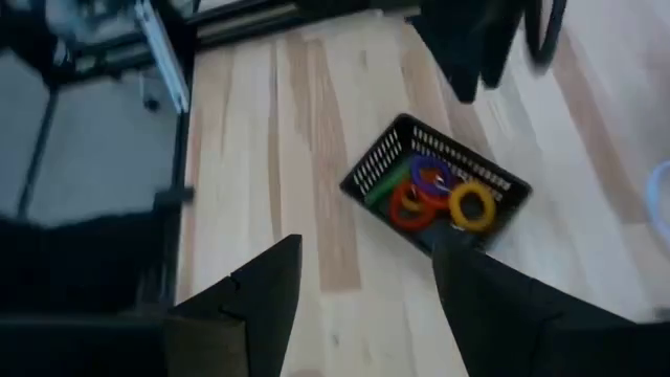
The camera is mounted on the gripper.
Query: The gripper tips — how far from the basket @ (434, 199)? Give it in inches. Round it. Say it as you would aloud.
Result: Ten inches
